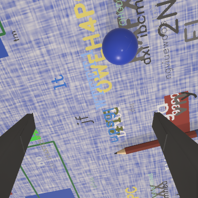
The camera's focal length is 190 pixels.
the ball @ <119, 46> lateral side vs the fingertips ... right
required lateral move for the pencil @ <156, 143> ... right
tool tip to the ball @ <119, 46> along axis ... 2.6 cm
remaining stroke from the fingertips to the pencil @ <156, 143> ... 4.5 cm
